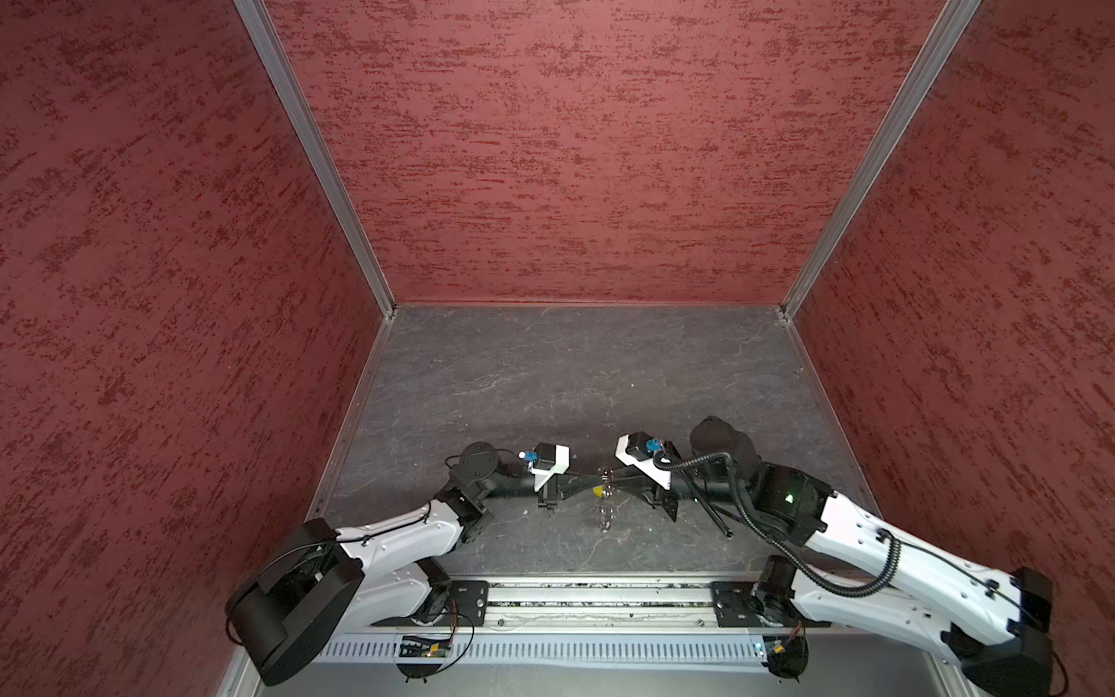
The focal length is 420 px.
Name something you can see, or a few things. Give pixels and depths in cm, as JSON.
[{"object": "aluminium front rail", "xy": [693, 601], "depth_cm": 76.6}]
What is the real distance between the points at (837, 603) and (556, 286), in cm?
92.6
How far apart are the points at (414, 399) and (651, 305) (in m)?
0.705
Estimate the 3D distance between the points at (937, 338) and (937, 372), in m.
0.061
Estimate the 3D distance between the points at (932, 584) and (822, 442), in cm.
58.8
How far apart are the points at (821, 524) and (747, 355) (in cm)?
70.2
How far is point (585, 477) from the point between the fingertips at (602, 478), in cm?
3.2
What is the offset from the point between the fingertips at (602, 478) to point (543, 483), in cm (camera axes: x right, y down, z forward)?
-9.1, -0.9, -5.0
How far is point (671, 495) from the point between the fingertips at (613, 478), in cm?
10.7
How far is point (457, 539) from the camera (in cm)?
61.1
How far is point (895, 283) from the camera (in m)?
0.880
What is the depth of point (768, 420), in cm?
100.7
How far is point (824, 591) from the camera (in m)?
0.601
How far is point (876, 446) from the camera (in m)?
0.929
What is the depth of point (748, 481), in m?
0.520
